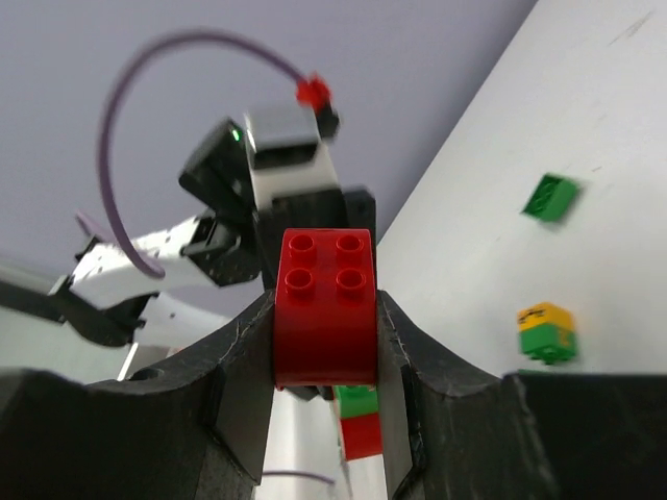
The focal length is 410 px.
Question: If a grayscale depth render shows close things white and distant things black, which would be blacker, the red lego at 325,306 or the green brick at 550,197?
A) the red lego
B) the green brick
Answer: B

Question: If the green brick at 550,197 rolls and bumps the red lego at 325,306, does the red lego at 325,306 get pushed left or right as the camera sees it?
A) left
B) right
Answer: A

Question: If the red lego at 325,306 were shoved straight toward the green brick at 550,197, which way would it slide in the camera's view, right or left?
A) right
B) left
Answer: A

Question: Trimming the image upward from its lower edge, which of the green brick at 550,197 or the red lego at 325,306 is the last to be trimmed off?
A) the green brick
B) the red lego
Answer: A

Question: Counting pixel rows from the top of the image, which of the red lego at 325,306 or the green brick at 550,197 has the higher row index?
A) the red lego
B) the green brick
Answer: A

